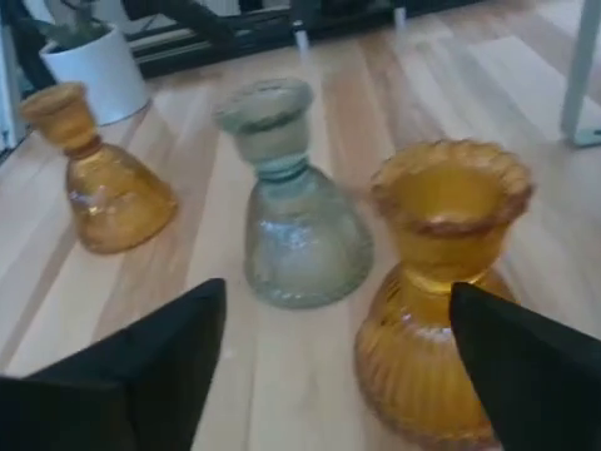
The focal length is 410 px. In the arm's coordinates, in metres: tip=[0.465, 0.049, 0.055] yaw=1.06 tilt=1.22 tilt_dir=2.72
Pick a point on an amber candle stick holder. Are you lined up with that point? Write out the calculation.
Amber candle stick holder: at (123, 204)
Going straight down, the gripper lands at: (366, 397)
Gap right in the image ~ -0.132 m
Gap up in the image ~ 0.127 m
Image right, in the arm's axes = (cos(yaw), sin(yaw)) = (cos(1.06), sin(1.06)) = (0.489, 0.872)
Image up, in the arm's axes = (-sin(yaw), cos(yaw)) = (-0.872, 0.489)
Move = gap right * image right + gap up * image up = -0.132 * (0.489, 0.872) + 0.127 * (-0.872, 0.489) = (-0.175, -0.053) m
Target = tip + move = (0.465, 0.049) + (-0.175, -0.053) = (0.290, -0.004) m
Length of the move = sqrt((-0.175)**2 + (-0.053)**2) = 0.183 m
Lined up (within 0.02 m)? 0.183 >= 0.02, so no
